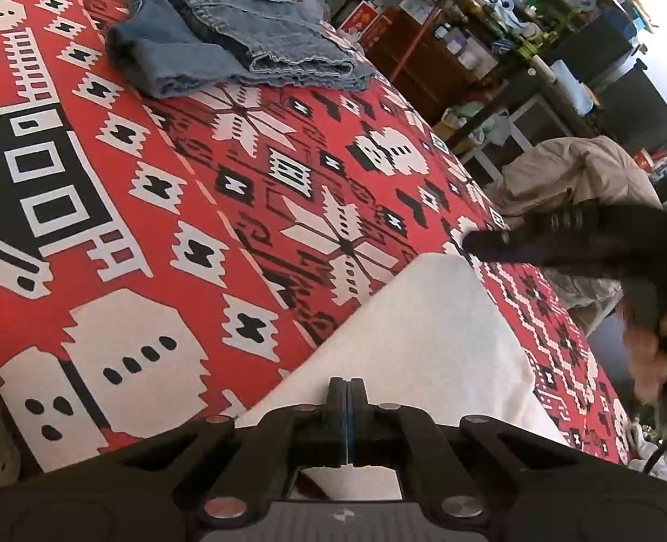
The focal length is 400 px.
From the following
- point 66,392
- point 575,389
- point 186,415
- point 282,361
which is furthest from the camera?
point 575,389

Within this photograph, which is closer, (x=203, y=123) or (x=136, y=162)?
(x=136, y=162)

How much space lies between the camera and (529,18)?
1442 millimetres

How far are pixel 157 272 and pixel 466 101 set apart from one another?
1.760m

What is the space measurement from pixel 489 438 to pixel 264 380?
0.116m

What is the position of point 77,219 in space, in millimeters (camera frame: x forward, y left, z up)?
(154, 115, 25)

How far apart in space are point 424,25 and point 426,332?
172.0cm

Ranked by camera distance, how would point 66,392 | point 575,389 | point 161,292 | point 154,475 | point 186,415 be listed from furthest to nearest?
1. point 575,389
2. point 161,292
3. point 186,415
4. point 66,392
5. point 154,475

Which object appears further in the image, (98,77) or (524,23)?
(524,23)

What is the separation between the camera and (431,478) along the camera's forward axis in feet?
0.213

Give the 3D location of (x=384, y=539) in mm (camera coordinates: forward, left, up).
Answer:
(50, -7, -40)

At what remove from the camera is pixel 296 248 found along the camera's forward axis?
0.770ft

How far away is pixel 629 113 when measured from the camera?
140.6 centimetres

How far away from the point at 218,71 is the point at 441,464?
272 millimetres

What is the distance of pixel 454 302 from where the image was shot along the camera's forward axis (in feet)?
0.815

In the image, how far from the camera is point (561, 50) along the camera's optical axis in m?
1.260

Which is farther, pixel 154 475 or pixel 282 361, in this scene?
pixel 282 361

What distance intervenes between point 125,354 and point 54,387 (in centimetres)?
3.3

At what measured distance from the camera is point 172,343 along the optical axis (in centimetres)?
15.6

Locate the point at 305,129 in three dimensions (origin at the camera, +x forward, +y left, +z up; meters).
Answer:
(0.319, 0.024, 0.117)

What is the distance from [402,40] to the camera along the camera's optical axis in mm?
1601

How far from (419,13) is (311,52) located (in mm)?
1591

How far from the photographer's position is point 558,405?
34.6 centimetres
